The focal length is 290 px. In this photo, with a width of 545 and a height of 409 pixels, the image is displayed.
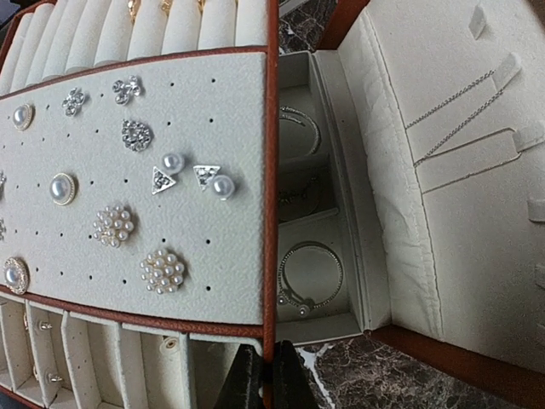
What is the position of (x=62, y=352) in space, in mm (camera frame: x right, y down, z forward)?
(-92, 67, 99)

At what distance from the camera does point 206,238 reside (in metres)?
0.09

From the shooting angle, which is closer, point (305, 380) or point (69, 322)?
point (305, 380)

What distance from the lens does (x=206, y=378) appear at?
95 mm

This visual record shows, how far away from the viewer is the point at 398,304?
6.99 inches

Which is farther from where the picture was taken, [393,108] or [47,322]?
[393,108]

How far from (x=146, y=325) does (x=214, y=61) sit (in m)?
0.09

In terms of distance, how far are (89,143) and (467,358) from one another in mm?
194

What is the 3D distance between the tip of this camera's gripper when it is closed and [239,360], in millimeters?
18

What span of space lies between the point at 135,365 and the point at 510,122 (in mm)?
174

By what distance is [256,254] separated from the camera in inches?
3.31

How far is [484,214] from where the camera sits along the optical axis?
0.10m

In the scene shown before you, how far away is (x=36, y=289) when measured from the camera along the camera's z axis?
8.9 cm

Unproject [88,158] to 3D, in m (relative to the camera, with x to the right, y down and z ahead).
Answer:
(-0.063, -0.017, 0.090)

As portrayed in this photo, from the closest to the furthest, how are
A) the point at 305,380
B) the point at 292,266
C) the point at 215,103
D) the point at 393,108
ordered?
the point at 305,380, the point at 215,103, the point at 393,108, the point at 292,266

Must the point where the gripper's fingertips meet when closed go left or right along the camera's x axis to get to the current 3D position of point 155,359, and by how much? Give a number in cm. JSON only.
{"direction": "left", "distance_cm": 4.3}

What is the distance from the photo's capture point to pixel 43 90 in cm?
9.4

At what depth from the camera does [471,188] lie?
0.363 ft

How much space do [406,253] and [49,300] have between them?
0.613 feet

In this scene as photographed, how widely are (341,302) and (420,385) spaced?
13.3cm

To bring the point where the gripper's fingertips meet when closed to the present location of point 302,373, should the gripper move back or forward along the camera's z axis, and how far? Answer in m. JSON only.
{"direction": "back", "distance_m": 0.023}

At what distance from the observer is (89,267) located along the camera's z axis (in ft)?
0.28

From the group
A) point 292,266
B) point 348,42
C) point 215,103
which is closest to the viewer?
point 215,103

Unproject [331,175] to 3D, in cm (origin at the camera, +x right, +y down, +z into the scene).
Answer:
(5.4, -2.4, 23.2)

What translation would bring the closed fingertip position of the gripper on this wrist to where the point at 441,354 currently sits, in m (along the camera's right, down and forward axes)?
(0.097, 0.030, 0.032)

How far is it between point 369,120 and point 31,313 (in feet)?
0.71
